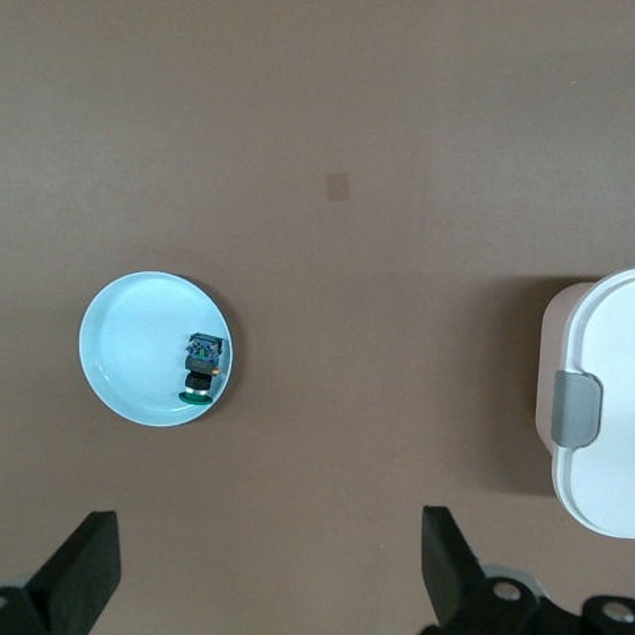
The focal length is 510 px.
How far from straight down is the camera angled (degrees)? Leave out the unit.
10
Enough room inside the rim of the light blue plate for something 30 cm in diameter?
no
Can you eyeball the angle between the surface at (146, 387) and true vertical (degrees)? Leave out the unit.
89
